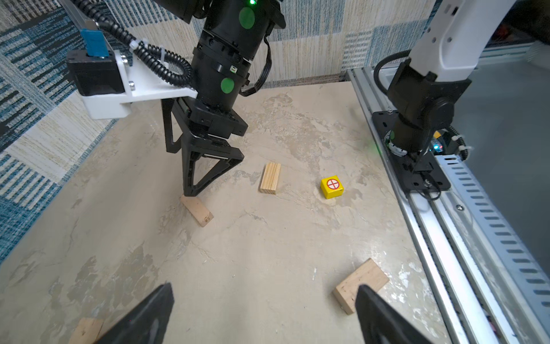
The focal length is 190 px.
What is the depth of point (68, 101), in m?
0.507
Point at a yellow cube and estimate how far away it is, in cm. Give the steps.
Position in the image: (331, 185)
Edges: (321, 190), (341, 184)
Span in the image = √((341 - 321)² + (190 - 184)²) = 21 px
Actual span ≈ 3.5 cm
Distance = focal length · actual span / span in the image = 190 · 3.5 / 21 = 31.7 cm
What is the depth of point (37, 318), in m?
0.288
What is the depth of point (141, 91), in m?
0.175
